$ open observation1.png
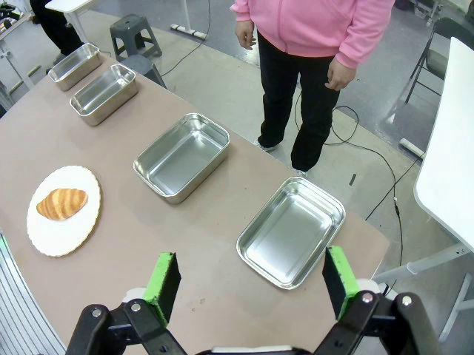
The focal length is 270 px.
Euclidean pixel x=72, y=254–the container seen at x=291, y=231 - 46 cm
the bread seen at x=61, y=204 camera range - 48 cm
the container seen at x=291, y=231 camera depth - 49 cm
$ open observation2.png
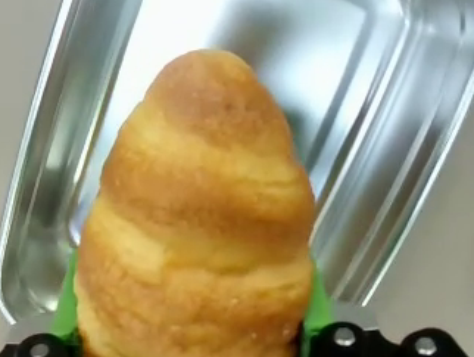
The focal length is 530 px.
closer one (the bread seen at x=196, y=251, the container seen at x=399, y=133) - the bread
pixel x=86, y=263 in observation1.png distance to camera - 47 cm
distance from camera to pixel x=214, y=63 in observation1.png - 210 cm
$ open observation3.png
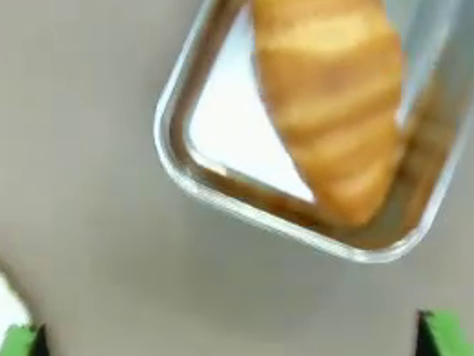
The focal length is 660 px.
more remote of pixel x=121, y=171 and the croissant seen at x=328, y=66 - pixel x=121, y=171
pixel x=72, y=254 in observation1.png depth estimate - 47 cm
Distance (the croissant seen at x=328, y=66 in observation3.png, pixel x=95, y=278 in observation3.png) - 15 cm
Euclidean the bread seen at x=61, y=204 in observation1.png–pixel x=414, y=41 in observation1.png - 349 cm
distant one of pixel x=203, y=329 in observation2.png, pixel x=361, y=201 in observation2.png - pixel x=361, y=201 in observation2.png
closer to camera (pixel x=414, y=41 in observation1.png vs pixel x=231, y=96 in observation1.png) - pixel x=231, y=96 in observation1.png
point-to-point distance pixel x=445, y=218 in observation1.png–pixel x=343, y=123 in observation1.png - 137 cm
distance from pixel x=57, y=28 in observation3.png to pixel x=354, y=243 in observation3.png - 18 cm
